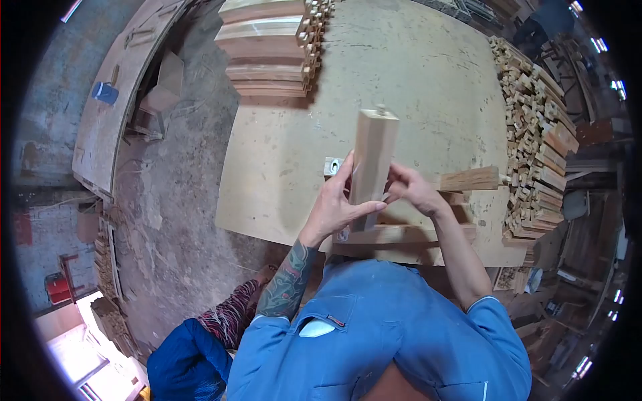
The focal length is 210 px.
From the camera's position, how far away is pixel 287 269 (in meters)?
0.335

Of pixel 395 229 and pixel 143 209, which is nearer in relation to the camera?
pixel 395 229

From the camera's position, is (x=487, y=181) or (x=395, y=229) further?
(x=395, y=229)

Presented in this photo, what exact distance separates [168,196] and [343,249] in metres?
1.682

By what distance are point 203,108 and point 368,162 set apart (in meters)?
1.691

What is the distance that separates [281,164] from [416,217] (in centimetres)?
41.9

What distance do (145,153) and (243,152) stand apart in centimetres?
180.1

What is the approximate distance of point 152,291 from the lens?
1.535 meters

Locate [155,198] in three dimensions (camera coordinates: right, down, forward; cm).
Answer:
(-161.6, 5.4, 146.0)

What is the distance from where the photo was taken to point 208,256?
1.443 metres

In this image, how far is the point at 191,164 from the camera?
142.6 cm

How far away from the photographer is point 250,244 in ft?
4.651

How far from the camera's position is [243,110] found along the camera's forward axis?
1.873 ft

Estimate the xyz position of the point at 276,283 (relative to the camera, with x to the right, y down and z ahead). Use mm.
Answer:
(-88, 165, 339)

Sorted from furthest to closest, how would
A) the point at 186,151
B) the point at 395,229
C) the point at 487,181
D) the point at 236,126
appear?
the point at 186,151, the point at 236,126, the point at 395,229, the point at 487,181

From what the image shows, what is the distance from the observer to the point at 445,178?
1.572 ft

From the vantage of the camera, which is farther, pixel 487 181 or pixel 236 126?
pixel 236 126

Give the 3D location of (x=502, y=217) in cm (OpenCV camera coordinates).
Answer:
(66.1, 9.3, 55.0)

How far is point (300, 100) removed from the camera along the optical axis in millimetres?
562

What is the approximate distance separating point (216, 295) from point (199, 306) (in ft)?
1.052

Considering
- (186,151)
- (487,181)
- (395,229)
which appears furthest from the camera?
(186,151)

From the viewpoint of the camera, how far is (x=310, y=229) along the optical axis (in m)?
0.329

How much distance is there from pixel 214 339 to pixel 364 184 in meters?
0.693
